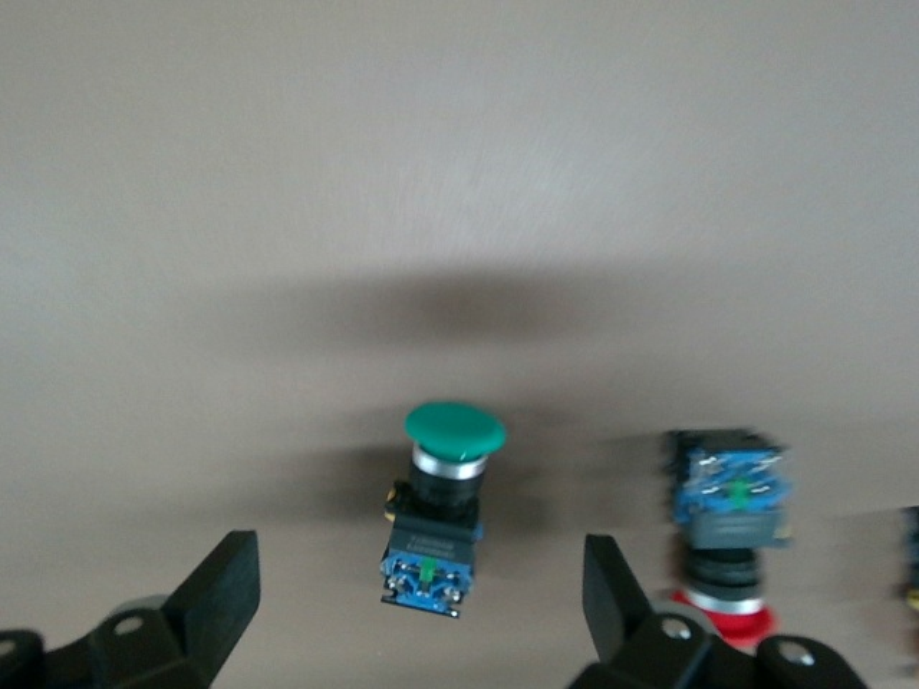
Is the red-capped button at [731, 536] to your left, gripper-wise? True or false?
False
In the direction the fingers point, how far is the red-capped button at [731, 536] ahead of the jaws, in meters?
Approximately 0.042 m
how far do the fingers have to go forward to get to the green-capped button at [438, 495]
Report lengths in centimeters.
Approximately 5.0 cm
